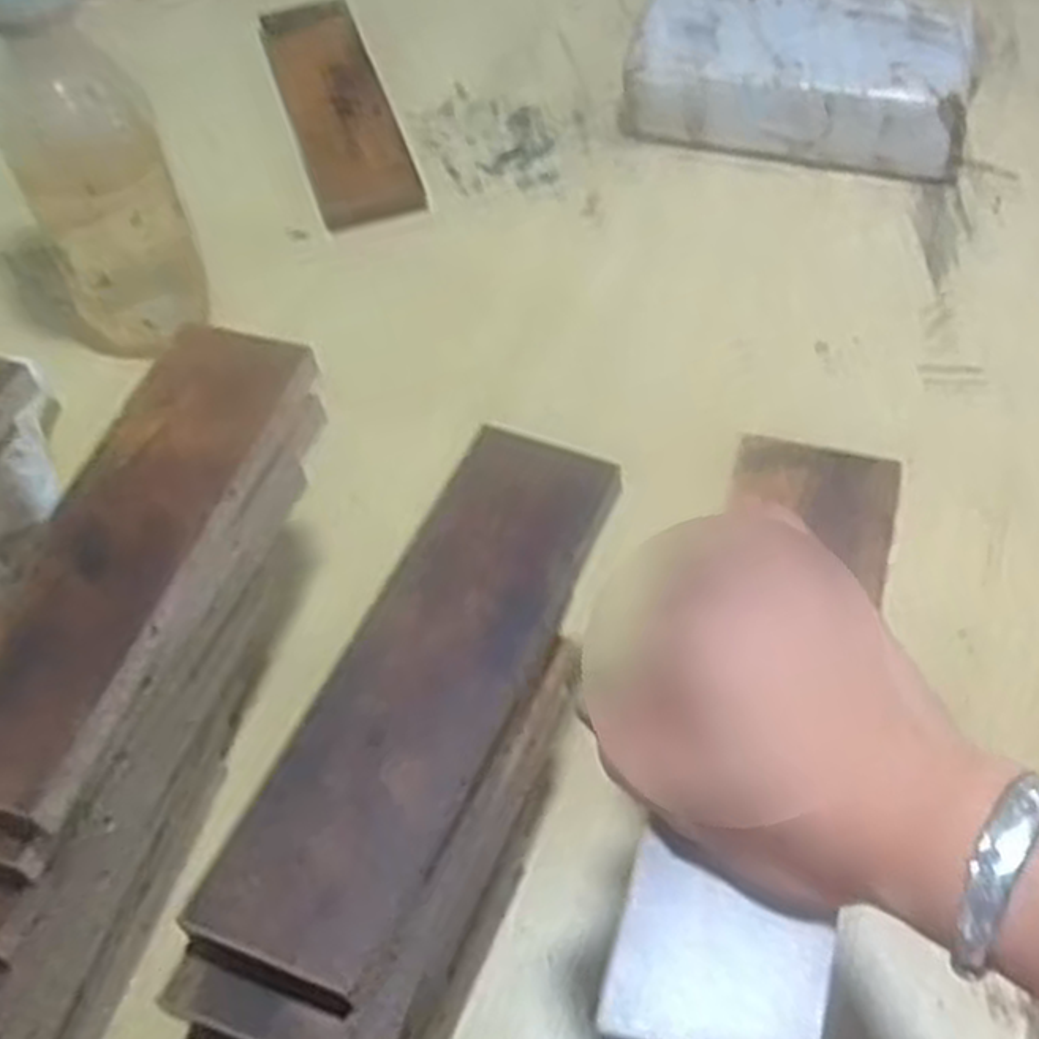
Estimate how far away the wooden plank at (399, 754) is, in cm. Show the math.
Opposite edges: (577, 451), (259, 978)
Real span: about 21.4 cm
Apparent span = sqrt((577 - 259)^2 + (978 - 451)^2) = 616 px
Focal length: about 1270 px
Depth = focal length * real span / apparent span = 1270 * 21.4 / 616 = 44.1 cm
